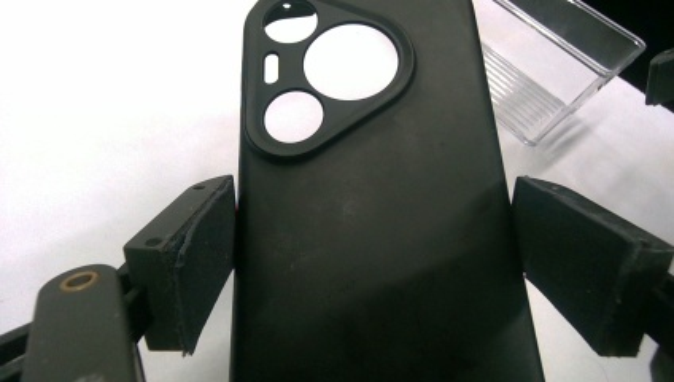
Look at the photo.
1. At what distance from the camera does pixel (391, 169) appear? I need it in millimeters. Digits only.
96
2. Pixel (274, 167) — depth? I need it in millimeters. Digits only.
99
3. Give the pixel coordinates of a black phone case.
(374, 207)
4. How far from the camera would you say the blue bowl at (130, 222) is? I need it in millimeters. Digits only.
not visible
